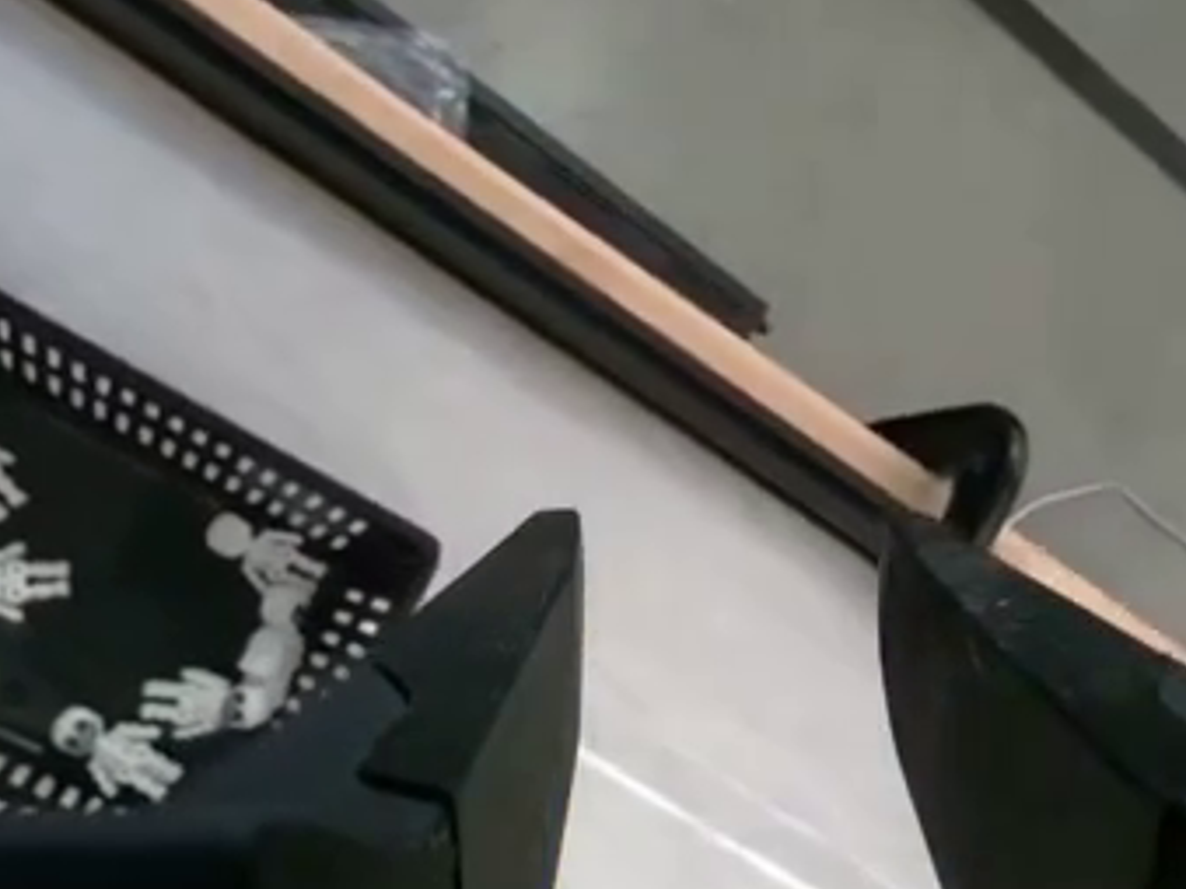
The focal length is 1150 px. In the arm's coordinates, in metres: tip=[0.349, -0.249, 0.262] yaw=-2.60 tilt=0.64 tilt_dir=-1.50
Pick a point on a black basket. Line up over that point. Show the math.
Black basket: at (138, 463)
Going straight down, the gripper lands at: (408, 613)
Gap right in the picture ≈ -0.082 m
Gap up in the picture ≈ 0.042 m
Picture right, in the arm's axes = (cos(yaw), sin(yaw)) = (cos(-2.60), sin(-2.60)) = (-0.857, -0.516)
Picture up, in the arm's axes = (-sin(yaw), cos(yaw)) = (0.516, -0.857)
Move = gap right × picture right + gap up × picture up = -0.082 × (-0.857, -0.516) + 0.042 × (0.516, -0.857) = (0.092, 0.006) m
Goal = tip + move = (0.349, -0.249) + (0.092, 0.006) = (0.441, -0.243) m
Distance to move = √(0.092² + 0.006²) = 0.092 m
Already lined up (within 0.02 m)? 0.092 ≥ 0.02, so no
